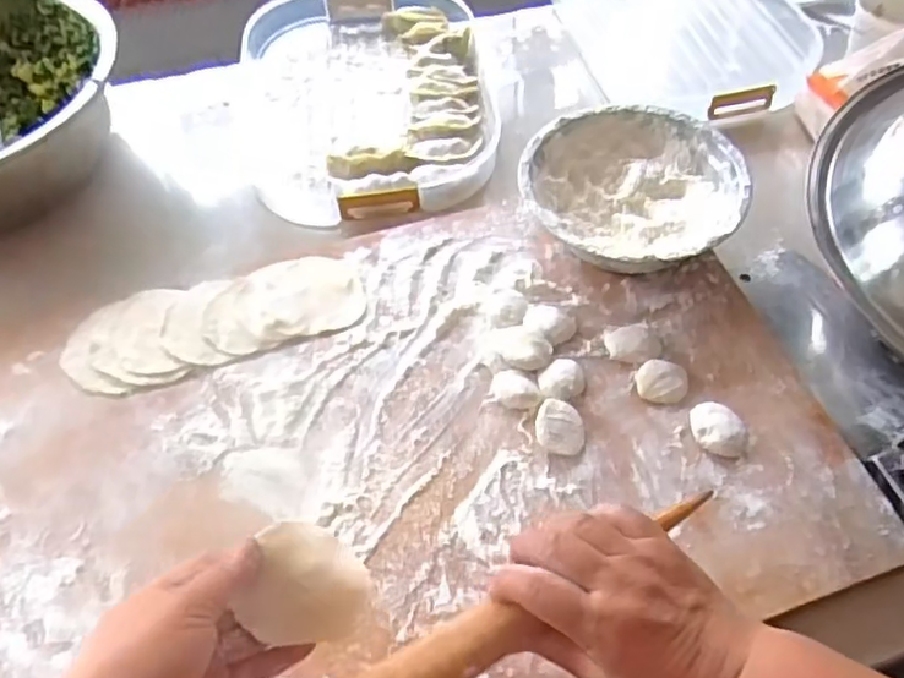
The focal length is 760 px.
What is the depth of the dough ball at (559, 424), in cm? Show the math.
Opposite edges: (559, 399), (559, 455)
Actual size ≈ 3.6 cm
Size in the image = 455 - 399 = 56 px
Depth = focal length * actual size / size in the image = 760 * 3.6 / 56 = 48.9 cm
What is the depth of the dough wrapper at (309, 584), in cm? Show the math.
Opposite edges: (231, 601), (369, 601)
Actual size ≈ 6.9 cm
Size in the image = 369 - 231 = 138 px
Depth = focal length * actual size / size in the image = 760 * 6.9 / 138 = 38.0 cm
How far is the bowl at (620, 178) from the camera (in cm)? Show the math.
Opposite edges: (518, 187), (753, 187)
Actual size ≈ 17.8 cm
Size in the image = 753 - 518 = 235 px
Depth = focal length * actual size / size in the image = 760 * 17.8 / 235 = 57.6 cm
